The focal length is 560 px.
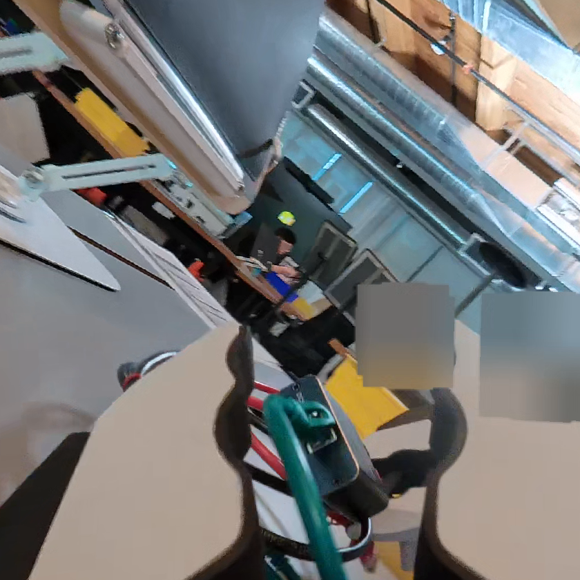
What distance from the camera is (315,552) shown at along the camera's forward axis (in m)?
0.12

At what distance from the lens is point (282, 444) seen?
5.46 inches

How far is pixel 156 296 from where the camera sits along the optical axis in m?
0.64

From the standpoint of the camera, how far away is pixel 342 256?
2.95 m

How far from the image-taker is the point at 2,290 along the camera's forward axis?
0.33 meters

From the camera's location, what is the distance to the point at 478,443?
0.08 m
